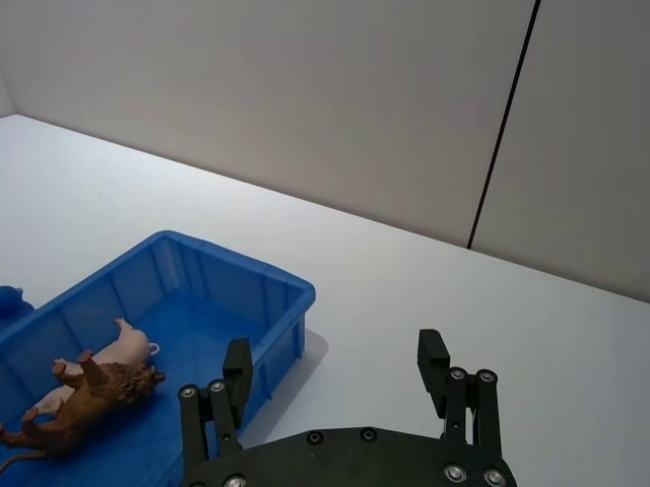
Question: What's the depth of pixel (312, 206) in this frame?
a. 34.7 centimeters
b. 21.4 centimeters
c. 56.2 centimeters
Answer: c. 56.2 centimeters

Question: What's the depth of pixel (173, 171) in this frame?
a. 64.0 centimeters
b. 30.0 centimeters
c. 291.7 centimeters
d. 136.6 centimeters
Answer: a. 64.0 centimeters

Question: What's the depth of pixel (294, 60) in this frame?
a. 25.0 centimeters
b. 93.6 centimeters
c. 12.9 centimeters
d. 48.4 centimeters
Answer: d. 48.4 centimeters

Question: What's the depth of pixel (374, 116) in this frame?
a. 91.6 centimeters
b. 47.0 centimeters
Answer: b. 47.0 centimeters

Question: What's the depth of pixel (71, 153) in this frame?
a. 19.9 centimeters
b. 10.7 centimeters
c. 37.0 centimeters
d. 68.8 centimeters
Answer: d. 68.8 centimeters

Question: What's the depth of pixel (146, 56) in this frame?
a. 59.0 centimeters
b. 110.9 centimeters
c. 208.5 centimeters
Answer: a. 59.0 centimeters

